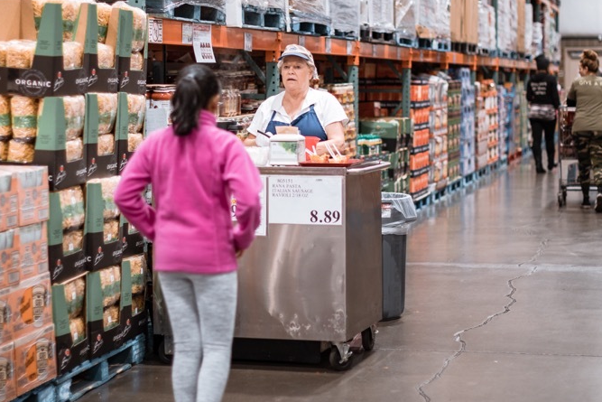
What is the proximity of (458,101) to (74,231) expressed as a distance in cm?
1298

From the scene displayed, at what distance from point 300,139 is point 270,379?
1295mm

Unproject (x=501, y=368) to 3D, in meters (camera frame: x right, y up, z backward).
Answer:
(1.08, -0.90, -6.56)

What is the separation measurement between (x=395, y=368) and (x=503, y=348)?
32.3 inches

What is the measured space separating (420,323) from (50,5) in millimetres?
3435

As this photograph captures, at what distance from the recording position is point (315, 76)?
866 centimetres

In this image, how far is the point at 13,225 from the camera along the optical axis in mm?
5213

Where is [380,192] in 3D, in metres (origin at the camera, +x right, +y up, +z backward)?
(0.46, 0.05, -7.02)

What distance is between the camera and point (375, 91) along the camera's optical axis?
582 inches

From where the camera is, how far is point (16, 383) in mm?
5230

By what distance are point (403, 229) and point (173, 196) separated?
331 cm

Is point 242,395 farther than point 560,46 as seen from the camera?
No

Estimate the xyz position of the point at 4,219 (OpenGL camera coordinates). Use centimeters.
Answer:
(-127, -8, -513)

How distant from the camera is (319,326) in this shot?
6.37 meters

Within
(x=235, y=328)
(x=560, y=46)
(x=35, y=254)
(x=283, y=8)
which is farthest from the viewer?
(x=560, y=46)

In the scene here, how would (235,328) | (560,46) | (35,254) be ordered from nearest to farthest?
(35,254)
(235,328)
(560,46)

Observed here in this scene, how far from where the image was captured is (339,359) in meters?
6.47

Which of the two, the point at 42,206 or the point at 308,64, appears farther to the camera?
the point at 308,64

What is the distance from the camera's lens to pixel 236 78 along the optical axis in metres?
9.76

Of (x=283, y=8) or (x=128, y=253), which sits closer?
(x=128, y=253)

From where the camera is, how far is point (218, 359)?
183 inches

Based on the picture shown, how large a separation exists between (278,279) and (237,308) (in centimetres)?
28

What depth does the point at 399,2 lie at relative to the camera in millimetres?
13462
